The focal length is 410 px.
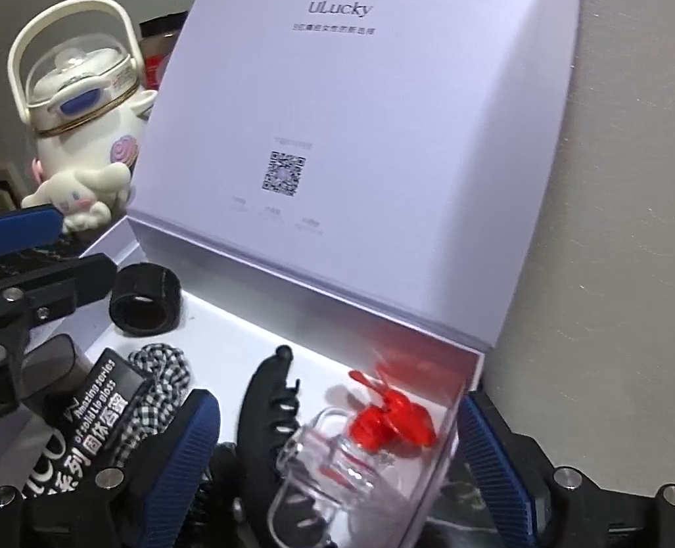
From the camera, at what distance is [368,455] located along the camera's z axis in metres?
0.18

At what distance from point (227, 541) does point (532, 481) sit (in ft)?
0.45

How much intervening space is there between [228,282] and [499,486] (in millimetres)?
174

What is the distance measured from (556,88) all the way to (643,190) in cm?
6.3

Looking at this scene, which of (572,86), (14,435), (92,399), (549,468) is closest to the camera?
(549,468)

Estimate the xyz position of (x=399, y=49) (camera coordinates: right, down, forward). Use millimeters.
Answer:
(28, -101, 160)

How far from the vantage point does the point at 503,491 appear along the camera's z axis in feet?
0.24

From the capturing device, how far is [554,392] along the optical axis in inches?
5.34

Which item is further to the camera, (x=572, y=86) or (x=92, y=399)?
(x=92, y=399)

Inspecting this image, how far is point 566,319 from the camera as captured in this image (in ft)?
0.43

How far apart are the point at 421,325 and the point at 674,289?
0.10 meters

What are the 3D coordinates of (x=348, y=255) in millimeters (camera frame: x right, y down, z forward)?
(5, -8, 173)

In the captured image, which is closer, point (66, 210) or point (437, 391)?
point (437, 391)

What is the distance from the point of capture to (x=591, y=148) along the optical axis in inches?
4.73

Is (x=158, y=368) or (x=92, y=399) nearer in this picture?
(x=92, y=399)

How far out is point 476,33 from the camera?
14.7 cm

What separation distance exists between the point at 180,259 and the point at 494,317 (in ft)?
0.57

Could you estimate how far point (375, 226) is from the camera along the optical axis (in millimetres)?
168

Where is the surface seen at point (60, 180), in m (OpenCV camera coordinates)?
(-0.175, -0.061, 0.208)

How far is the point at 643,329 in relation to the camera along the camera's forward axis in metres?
0.10

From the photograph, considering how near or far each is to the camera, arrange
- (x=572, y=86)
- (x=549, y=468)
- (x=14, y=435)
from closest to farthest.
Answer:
(x=549, y=468) < (x=572, y=86) < (x=14, y=435)

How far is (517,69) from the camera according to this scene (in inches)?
5.56

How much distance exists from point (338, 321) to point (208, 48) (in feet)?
0.56
